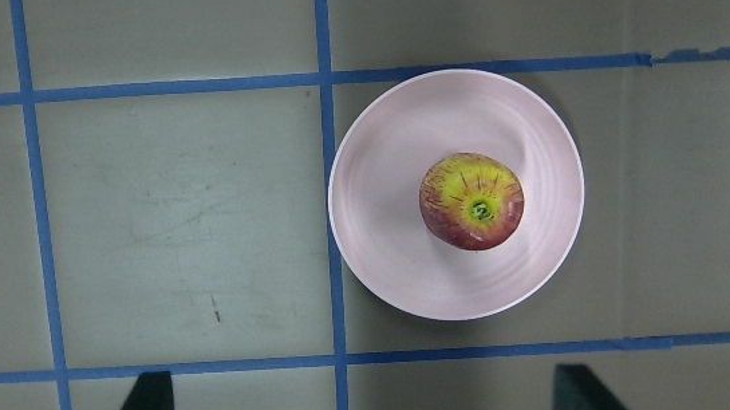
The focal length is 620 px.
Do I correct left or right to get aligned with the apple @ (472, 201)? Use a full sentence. Compared with the jaws, the apple @ (472, 201) is off to the right.
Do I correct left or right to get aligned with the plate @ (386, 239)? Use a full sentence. Compared with the jaws, the plate @ (386, 239) is off to the right.
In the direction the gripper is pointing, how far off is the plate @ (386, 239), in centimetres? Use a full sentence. The plate @ (386, 239) lies ahead of the gripper tips, along the gripper axis, by 34.6 centimetres.
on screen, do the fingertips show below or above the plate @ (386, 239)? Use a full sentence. The fingertips appear below the plate @ (386, 239) in the camera image.
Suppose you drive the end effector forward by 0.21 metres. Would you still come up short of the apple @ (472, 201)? Yes
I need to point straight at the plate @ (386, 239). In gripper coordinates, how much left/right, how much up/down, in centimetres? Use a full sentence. To line the gripper up with the plate @ (386, 239) in its own frame, it should move 5.0 centimetres to the right and 4.4 centimetres down.
